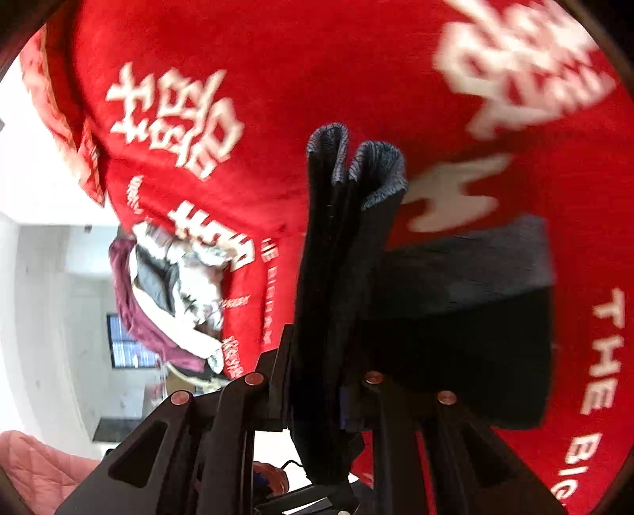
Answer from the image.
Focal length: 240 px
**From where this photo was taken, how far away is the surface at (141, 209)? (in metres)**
About 0.643 m

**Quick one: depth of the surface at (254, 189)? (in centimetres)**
About 38.7 cm

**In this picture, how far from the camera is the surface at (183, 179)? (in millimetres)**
About 448 mm

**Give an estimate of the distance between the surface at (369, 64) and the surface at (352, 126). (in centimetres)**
About 7.2 cm

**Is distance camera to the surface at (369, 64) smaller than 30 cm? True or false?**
True

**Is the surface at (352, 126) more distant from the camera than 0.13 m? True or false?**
True

